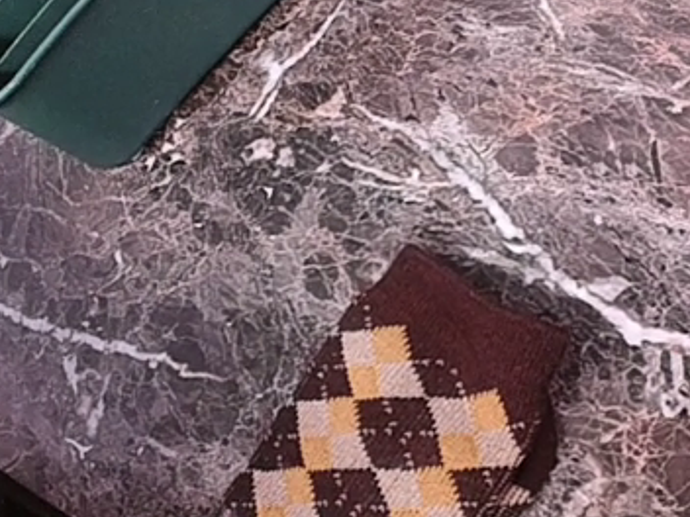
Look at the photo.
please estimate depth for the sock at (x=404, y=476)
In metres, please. 0.195 metres.
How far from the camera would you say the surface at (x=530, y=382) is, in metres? 0.189 metres.
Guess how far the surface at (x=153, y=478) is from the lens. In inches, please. 9.8 inches.
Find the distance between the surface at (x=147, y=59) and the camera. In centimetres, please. 28.4 centimetres.
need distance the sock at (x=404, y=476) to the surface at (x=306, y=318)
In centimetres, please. 7.4 centimetres.
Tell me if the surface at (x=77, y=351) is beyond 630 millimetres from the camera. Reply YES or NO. NO.
